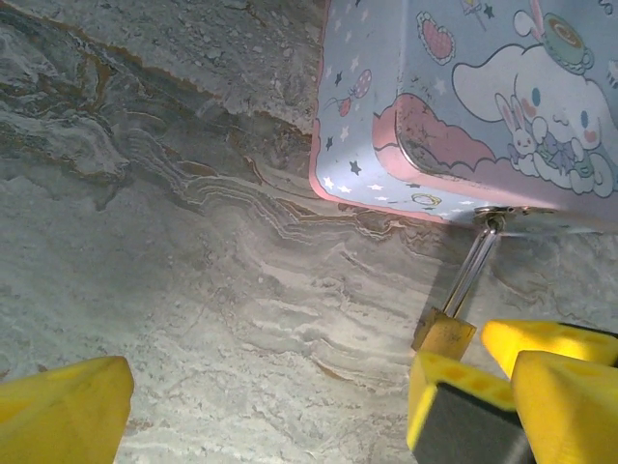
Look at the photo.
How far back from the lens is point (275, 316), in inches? 7.0in.
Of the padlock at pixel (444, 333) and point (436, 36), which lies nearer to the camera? Point (436, 36).
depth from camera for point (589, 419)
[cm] 6.6cm.
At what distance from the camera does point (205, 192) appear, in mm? 168mm.
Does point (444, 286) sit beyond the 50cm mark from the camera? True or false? False.
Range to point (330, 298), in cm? 19.2cm.
